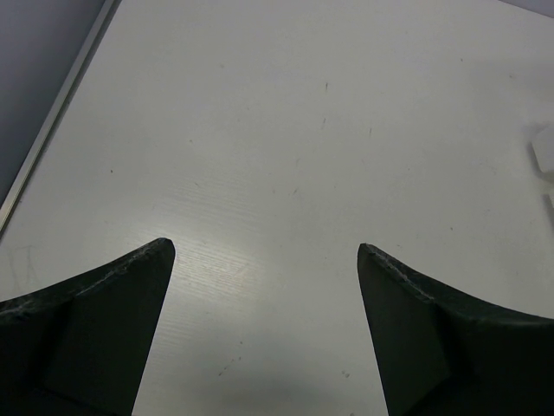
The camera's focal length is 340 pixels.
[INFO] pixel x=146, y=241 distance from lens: 370 mm.
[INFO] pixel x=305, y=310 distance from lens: 373 mm.
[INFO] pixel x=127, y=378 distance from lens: 108 mm.
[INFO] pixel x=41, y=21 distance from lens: 396 mm.
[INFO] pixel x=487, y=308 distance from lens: 78 mm.
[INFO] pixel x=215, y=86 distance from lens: 432 mm.
